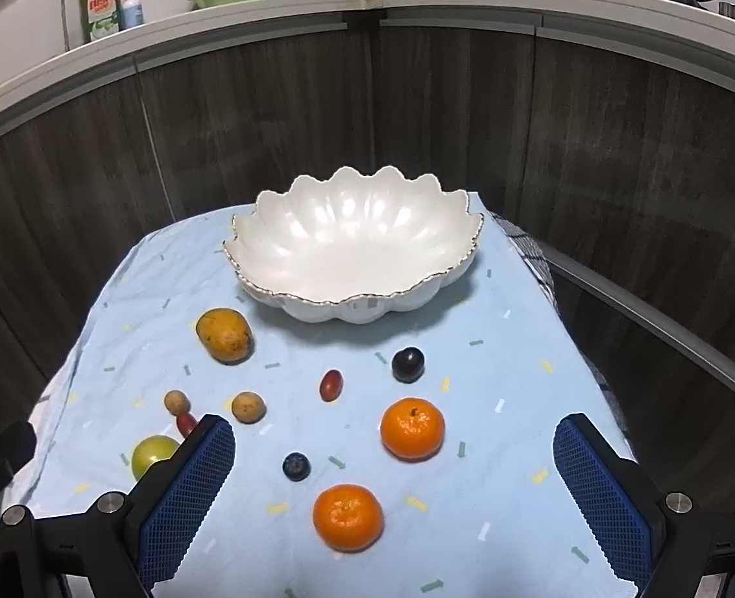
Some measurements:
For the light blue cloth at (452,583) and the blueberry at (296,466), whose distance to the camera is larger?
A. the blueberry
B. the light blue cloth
A

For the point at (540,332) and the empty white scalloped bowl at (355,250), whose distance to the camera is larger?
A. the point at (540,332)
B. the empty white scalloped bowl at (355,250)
B

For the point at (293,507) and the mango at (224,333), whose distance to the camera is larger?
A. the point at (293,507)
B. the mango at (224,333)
B

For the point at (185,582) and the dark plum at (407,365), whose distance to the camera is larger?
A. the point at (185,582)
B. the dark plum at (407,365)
B

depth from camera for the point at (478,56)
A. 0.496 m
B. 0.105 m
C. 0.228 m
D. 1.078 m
A

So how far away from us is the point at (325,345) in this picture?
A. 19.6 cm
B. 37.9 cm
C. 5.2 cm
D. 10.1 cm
B

